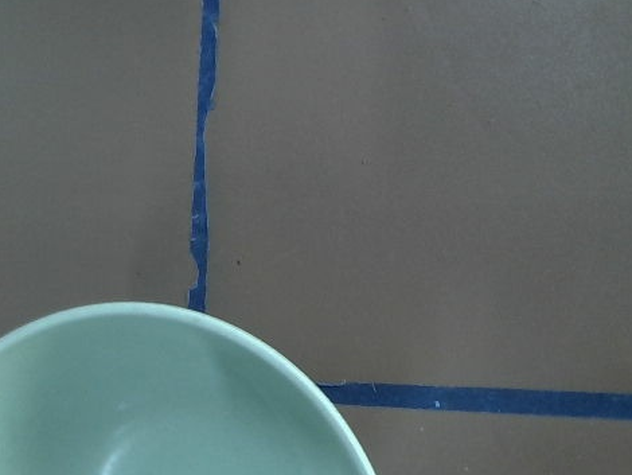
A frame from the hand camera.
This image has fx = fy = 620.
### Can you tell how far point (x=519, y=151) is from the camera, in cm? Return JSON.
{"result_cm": 25.6}

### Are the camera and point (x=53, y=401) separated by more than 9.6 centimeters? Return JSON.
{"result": true}

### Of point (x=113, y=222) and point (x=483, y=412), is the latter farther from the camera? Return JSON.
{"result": false}

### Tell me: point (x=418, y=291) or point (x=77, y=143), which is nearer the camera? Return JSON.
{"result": "point (x=418, y=291)"}

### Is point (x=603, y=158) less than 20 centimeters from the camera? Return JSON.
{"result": false}

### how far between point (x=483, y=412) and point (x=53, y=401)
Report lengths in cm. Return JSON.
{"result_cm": 16.0}

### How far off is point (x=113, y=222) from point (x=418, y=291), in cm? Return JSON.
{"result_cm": 16.0}

